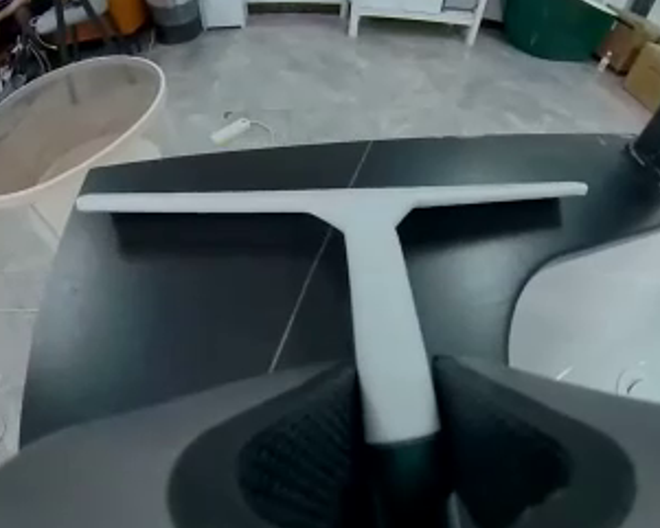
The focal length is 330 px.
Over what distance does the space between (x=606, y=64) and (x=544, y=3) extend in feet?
3.408

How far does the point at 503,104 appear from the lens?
1512 mm

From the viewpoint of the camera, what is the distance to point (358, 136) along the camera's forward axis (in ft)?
4.318

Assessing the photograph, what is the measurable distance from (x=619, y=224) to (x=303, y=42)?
218.5 centimetres

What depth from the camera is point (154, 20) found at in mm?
1640

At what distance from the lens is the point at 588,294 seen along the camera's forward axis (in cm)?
11.6

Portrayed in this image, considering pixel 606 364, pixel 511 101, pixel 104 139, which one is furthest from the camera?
pixel 511 101

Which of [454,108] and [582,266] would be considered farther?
[454,108]

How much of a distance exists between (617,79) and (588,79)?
483mm

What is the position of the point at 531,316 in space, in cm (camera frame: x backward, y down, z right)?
(-11.4, 2.3, 7.7)

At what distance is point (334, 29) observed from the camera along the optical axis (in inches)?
75.92

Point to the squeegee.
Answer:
(345, 200)

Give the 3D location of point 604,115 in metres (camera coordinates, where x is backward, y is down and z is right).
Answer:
(-1.535, -0.922, 1.759)

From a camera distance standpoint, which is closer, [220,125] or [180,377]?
[180,377]

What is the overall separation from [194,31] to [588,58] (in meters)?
3.265

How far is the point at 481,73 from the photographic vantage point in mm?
1692

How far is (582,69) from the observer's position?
74.98 inches

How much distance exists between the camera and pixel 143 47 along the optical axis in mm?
1719
